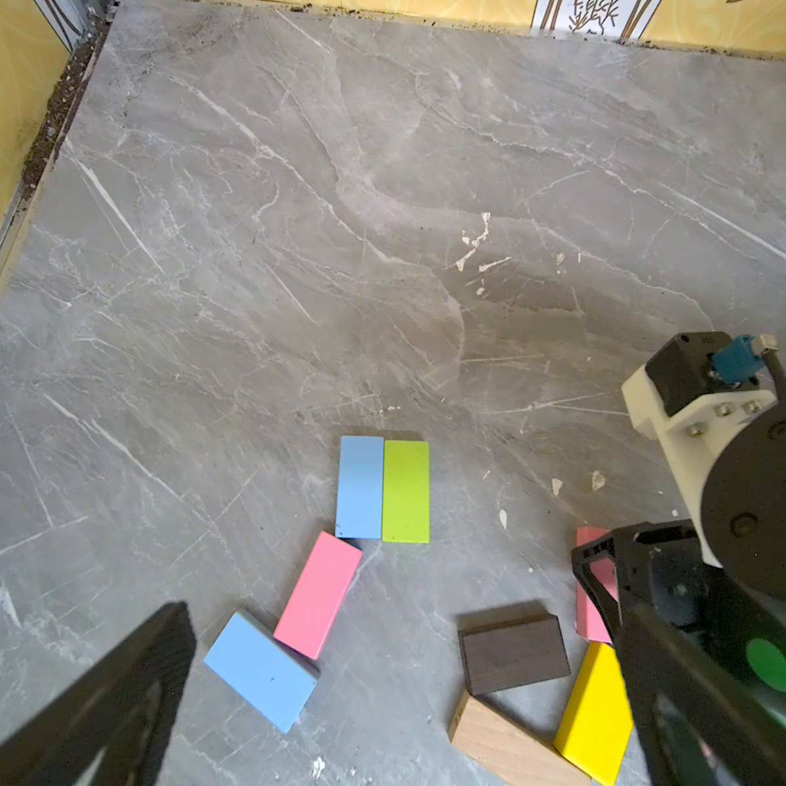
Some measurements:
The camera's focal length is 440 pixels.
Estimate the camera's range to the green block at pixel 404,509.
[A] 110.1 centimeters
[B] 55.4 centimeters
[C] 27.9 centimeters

[C]

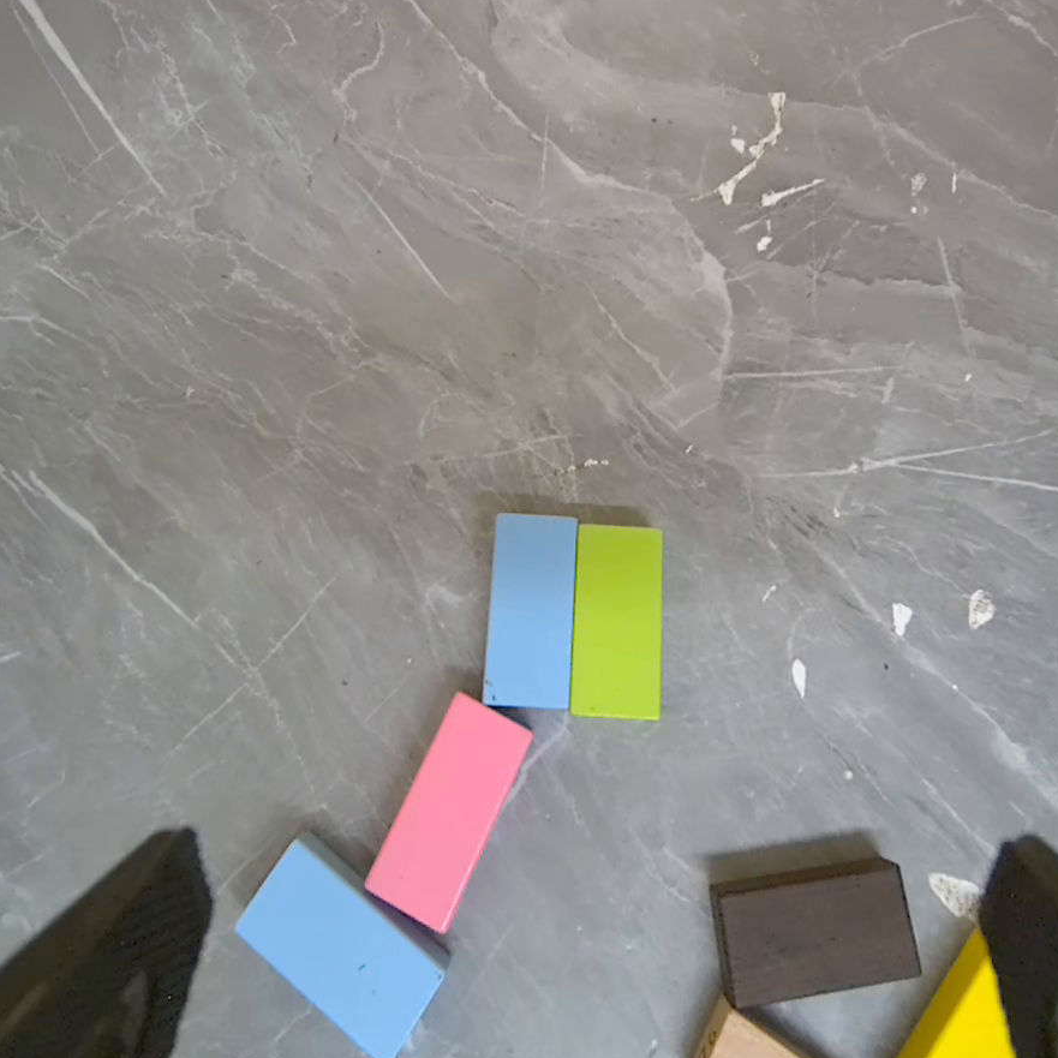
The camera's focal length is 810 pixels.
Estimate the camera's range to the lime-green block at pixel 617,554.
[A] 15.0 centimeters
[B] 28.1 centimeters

[B]

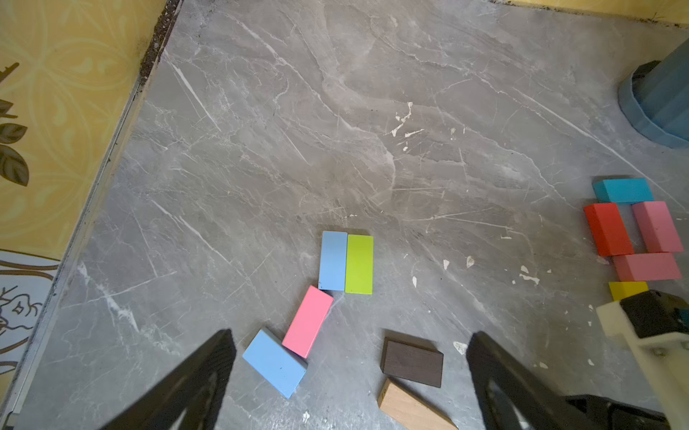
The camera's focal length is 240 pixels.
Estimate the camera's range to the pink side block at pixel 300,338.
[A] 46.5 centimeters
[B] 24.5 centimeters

[B]

